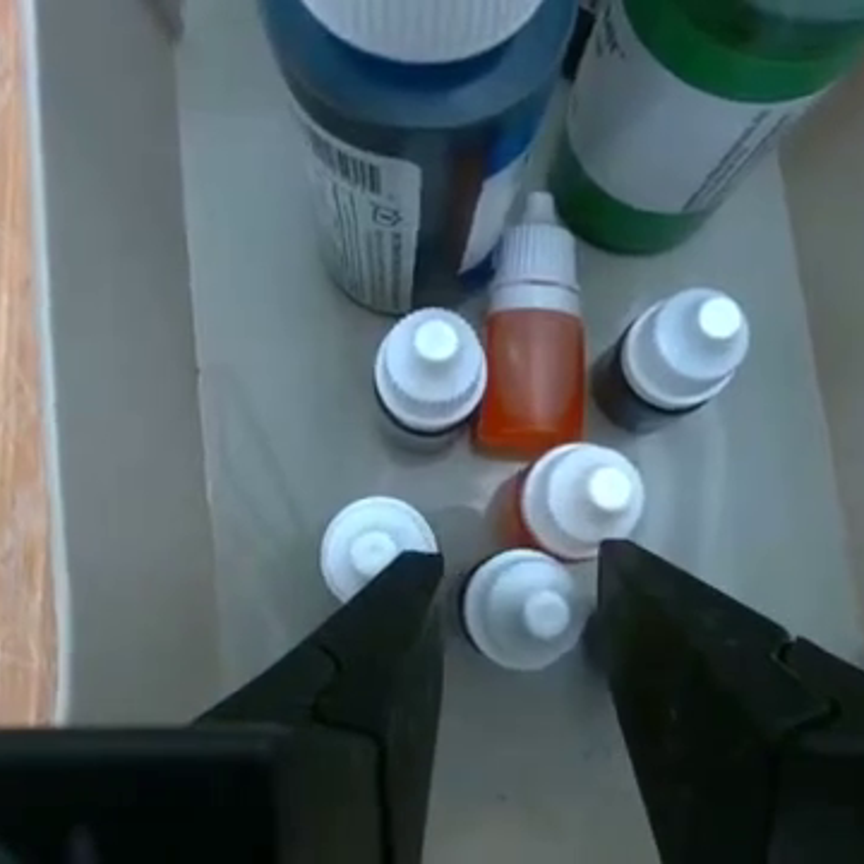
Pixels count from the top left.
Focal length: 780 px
> The small white bottle seen at (526, 610) remains still. In the picture, must the green bottle seen at (702, 73) travel down or up to get to it?
down
> State whether the green bottle seen at (702, 73) appears to the right or left of the fingertips in the image.
right
> So in this shot, is the green bottle seen at (702, 73) right or left of the small white bottle seen at (526, 610)?
right
